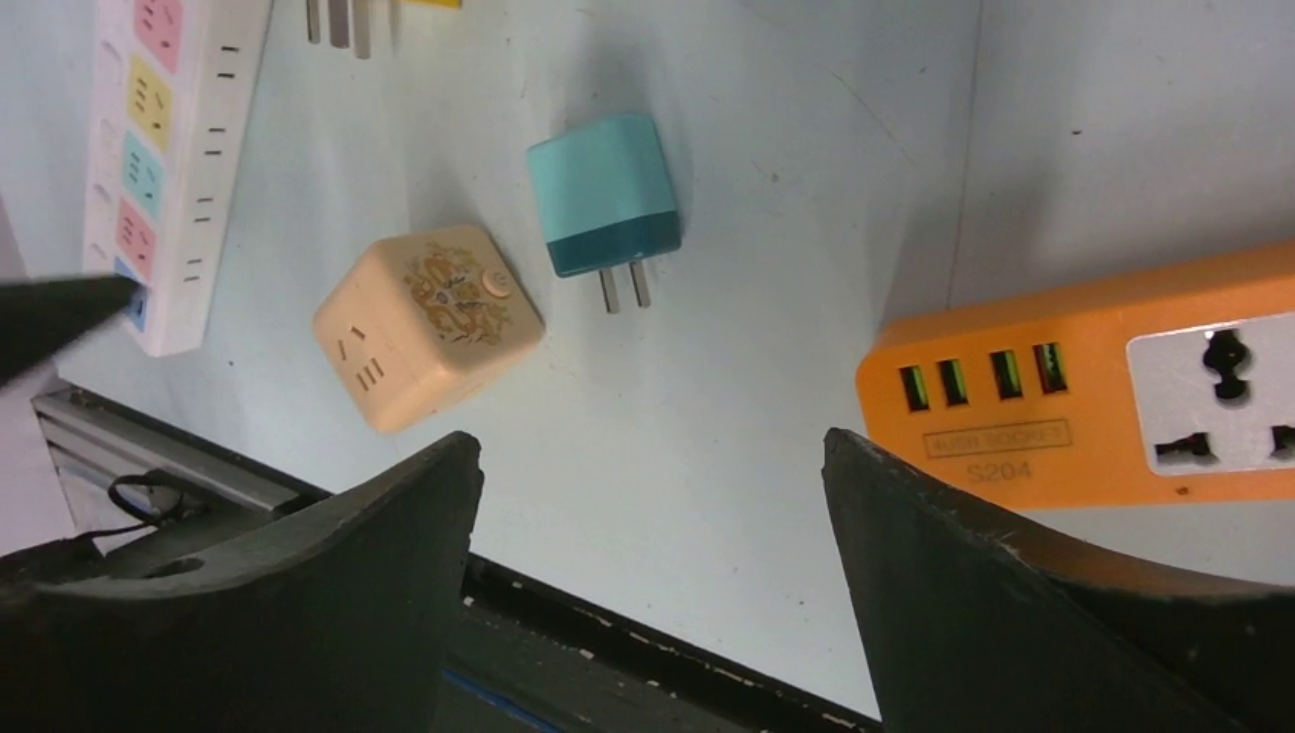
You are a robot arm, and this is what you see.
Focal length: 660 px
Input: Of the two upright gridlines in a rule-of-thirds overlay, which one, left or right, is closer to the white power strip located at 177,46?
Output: left
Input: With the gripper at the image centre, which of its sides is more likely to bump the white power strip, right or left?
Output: left
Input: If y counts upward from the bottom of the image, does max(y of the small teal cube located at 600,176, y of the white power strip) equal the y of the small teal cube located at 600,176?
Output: no
